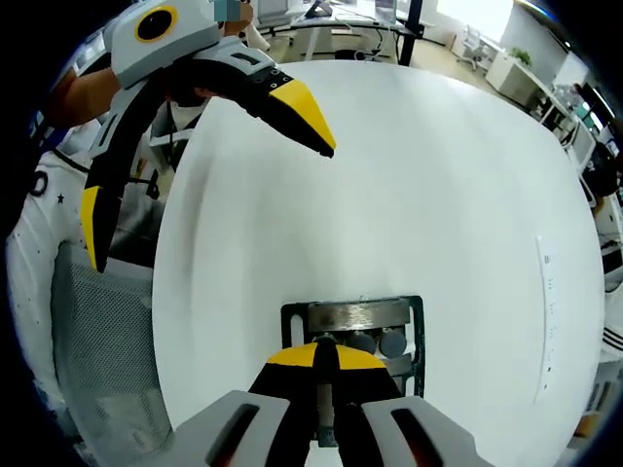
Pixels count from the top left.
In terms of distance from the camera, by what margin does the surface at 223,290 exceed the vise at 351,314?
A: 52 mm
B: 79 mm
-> A
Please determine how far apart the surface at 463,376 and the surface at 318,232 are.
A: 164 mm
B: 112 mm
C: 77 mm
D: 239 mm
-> D
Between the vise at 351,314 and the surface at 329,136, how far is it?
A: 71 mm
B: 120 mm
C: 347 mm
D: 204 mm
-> B
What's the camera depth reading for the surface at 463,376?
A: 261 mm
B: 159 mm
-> B
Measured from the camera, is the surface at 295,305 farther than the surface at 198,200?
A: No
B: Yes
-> A
